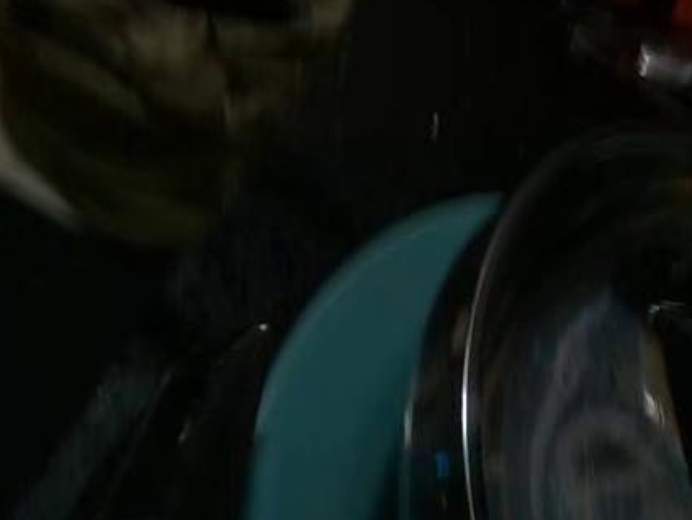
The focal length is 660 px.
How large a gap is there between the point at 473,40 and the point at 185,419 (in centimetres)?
20.5

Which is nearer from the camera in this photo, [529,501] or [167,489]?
[167,489]

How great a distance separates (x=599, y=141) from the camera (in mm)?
150

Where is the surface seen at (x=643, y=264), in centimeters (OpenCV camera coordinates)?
(7.5, 0.1, 16.1)

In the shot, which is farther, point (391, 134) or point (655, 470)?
point (391, 134)

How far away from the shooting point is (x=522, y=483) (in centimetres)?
13.2

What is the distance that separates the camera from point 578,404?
0.14 m

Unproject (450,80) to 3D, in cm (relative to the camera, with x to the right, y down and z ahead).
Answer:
(3.7, -6.3, 22.8)

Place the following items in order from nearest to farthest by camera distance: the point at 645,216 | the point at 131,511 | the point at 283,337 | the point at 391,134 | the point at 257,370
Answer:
the point at 131,511 < the point at 257,370 < the point at 283,337 < the point at 645,216 < the point at 391,134

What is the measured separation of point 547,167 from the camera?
14.0cm

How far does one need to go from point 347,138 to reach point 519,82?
8.6cm

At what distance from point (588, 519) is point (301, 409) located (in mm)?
66

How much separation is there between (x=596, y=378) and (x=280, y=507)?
0.241 ft

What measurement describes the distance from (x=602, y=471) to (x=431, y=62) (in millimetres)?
148

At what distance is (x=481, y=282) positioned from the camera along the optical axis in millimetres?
121

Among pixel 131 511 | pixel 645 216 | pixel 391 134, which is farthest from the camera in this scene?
pixel 391 134

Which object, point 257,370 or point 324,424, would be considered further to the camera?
point 324,424

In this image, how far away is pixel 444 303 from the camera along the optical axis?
0.416ft

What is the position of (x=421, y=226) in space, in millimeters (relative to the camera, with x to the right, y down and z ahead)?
(17, -8, 153)

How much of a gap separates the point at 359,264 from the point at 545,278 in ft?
0.14

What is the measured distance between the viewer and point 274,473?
0.13m

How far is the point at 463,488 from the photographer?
99 mm

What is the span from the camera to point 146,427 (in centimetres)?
7.9
